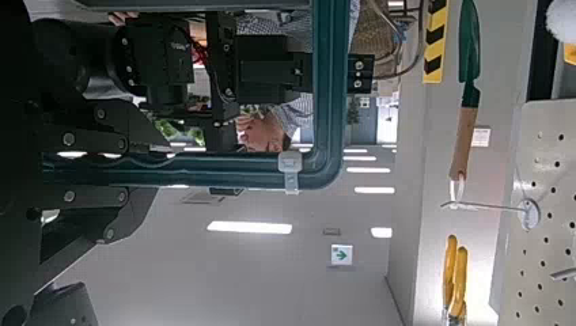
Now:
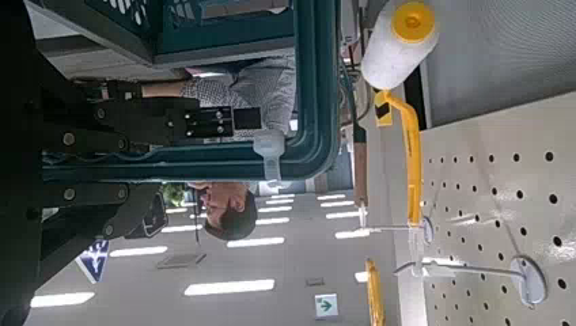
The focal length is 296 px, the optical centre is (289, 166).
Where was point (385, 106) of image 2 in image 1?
[436, 60]
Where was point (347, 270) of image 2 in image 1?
[364, 224]
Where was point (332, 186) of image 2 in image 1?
[354, 140]
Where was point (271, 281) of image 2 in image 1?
[288, 226]
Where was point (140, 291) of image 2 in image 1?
[166, 221]
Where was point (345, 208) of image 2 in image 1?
[367, 163]
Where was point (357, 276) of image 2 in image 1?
[374, 231]
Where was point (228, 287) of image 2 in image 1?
[248, 227]
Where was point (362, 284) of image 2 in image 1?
[378, 239]
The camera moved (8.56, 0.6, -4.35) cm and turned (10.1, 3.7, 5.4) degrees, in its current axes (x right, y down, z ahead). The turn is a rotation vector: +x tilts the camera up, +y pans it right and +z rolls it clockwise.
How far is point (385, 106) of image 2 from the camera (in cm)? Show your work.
In image 1: (436, 60)
Lens distortion: small
With the camera's turn undone = (436, 60) rotated by (-10.1, -3.7, -5.4) degrees = (399, 107)
Disparity in x = 399 − 385 = 14 px
Pixels from centre = 399 − 289 = 110 px
Depth = (focal length × move right − pixels from centre × move ahead) / disparity = (296 × 8.56 − 110 × (-4.35)) / 14 = (2533.76 − (-478.5)) / 14 = 3012.26 / 14 = 215.2 cm
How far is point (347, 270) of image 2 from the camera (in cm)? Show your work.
In image 1: (364, 224)
Lens distortion: small
With the camera's turn undone = (364, 224) rotated by (-10.1, -3.7, -5.4) degrees = (355, 272)
Disparity in x = 355 − 347 = 8 px, too small to triangulate
Estimated depth ≈ 356.8 cm
